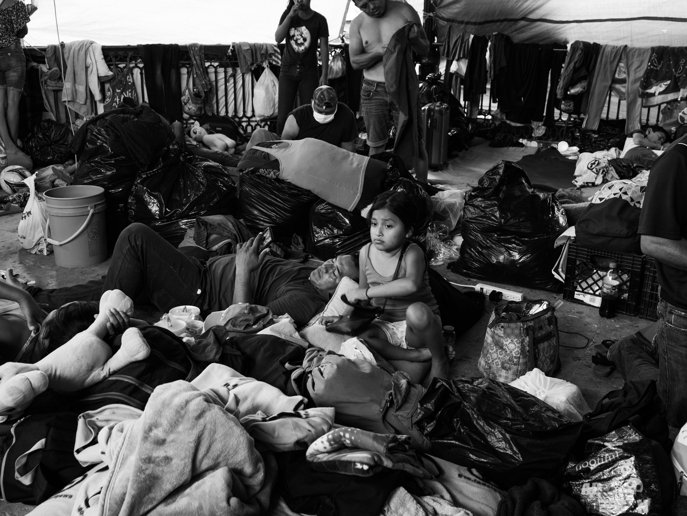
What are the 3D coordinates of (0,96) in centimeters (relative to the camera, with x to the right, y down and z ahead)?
(-390, -183, 724)

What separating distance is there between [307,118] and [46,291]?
109 inches

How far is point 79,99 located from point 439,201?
5541 millimetres

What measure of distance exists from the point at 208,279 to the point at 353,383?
1581 mm

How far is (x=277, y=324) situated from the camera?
310 cm

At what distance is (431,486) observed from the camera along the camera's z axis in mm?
2090

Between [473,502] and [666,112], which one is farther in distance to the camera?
[666,112]

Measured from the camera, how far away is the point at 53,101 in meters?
8.32

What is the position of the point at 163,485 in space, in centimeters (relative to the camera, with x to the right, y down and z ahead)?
(-52, 66, 184)

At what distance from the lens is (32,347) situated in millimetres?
2587

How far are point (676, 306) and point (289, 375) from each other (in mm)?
1639

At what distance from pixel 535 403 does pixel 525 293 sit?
7.17 feet

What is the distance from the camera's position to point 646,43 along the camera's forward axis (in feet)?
30.9

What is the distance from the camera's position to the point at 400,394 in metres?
2.39

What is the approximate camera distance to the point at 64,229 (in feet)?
15.0

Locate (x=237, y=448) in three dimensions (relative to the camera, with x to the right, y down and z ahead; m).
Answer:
(-0.33, 0.59, 1.96)

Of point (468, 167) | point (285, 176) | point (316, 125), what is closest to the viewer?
point (285, 176)

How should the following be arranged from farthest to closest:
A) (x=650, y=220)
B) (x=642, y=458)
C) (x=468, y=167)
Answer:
(x=468, y=167) → (x=650, y=220) → (x=642, y=458)

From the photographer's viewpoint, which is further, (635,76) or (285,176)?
(635,76)

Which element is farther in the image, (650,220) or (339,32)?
(339,32)

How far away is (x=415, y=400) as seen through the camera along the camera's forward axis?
2369 mm

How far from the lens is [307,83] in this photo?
785 cm

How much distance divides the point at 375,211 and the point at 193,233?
188cm
